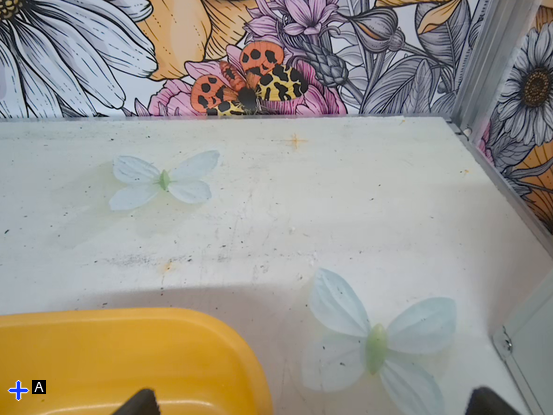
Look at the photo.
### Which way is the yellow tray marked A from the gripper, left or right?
Going by the photo, left.

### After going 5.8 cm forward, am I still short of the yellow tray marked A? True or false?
False

